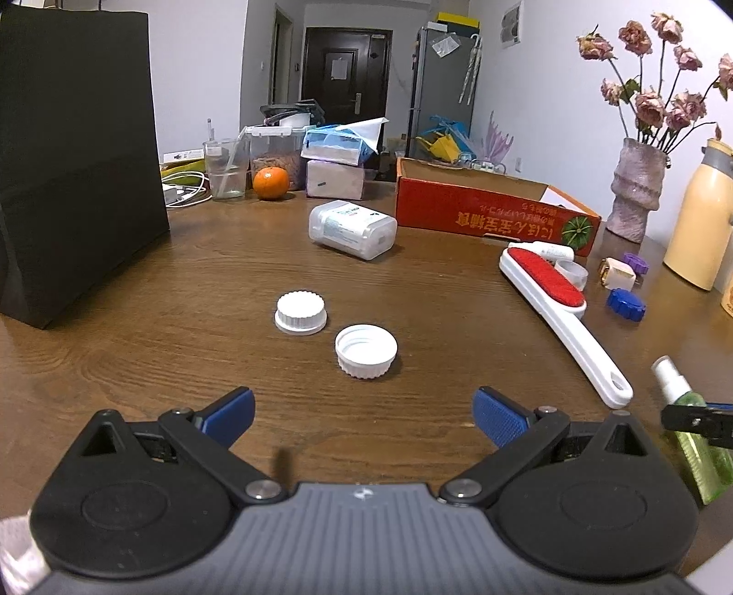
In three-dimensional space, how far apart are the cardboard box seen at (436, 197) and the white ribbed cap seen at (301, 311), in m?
0.283 m

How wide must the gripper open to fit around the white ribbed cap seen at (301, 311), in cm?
3.9 cm

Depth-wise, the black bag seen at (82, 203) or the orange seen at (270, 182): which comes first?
the black bag

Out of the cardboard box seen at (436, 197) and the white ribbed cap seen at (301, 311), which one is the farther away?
the cardboard box

